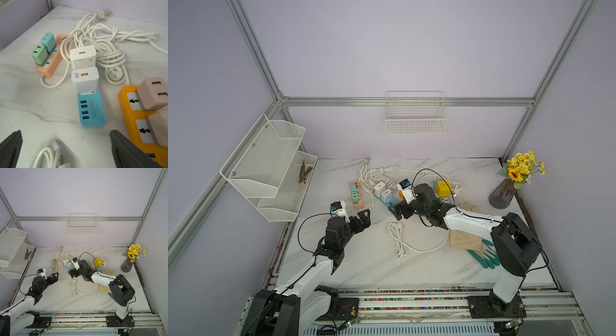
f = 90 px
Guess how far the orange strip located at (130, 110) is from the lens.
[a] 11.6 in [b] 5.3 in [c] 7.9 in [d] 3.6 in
[c] 7.9 in
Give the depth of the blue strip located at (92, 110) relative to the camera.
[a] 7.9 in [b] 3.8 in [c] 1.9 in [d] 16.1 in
[a] 7.9 in
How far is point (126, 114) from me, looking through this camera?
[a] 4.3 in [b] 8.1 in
[b] 8.1 in
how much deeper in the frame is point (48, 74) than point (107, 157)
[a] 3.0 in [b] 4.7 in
[a] 3.0 in
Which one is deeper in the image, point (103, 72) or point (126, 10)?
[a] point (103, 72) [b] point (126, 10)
[b] point (126, 10)
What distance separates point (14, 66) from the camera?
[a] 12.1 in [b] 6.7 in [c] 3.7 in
[a] 12.1 in
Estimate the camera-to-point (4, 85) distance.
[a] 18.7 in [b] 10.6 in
[b] 10.6 in
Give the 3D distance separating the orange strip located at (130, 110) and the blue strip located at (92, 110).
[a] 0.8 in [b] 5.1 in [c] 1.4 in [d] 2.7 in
[d] 2.7 in
